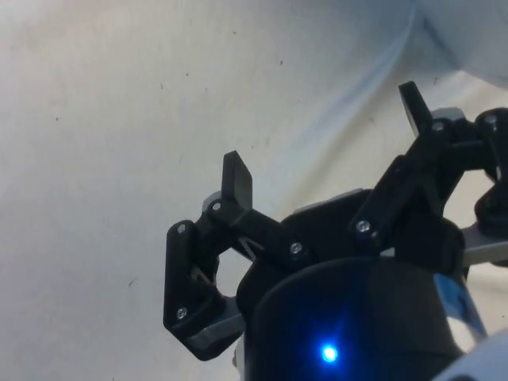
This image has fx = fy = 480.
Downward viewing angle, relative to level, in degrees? approximately 65°
